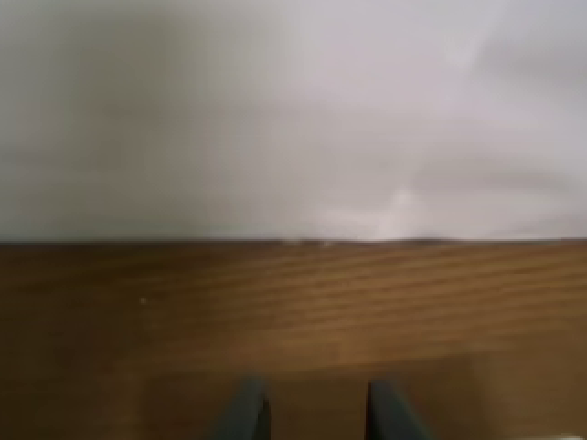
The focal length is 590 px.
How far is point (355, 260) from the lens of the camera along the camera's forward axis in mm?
389

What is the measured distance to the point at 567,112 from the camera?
298 millimetres

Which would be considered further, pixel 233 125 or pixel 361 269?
pixel 361 269

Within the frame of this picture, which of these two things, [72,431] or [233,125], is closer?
[233,125]

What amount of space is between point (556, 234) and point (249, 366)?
0.23 metres

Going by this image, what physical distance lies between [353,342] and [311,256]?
6.2cm

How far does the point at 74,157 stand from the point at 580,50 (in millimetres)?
249

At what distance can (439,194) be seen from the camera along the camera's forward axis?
1.174 feet

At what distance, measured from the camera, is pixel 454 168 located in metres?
0.34

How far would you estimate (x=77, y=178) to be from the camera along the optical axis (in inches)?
12.53

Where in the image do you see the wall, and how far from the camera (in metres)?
(328, 48), 0.249 metres

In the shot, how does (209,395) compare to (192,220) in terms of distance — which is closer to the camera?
(209,395)

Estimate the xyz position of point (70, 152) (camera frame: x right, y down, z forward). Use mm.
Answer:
(-111, -34, 299)

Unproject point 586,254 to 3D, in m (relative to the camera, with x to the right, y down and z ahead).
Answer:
(0.208, 0.025, 0.411)

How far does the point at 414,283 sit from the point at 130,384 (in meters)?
0.18

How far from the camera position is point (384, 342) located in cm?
36.3

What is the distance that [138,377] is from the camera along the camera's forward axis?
0.34 metres

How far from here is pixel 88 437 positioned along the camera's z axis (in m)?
0.32
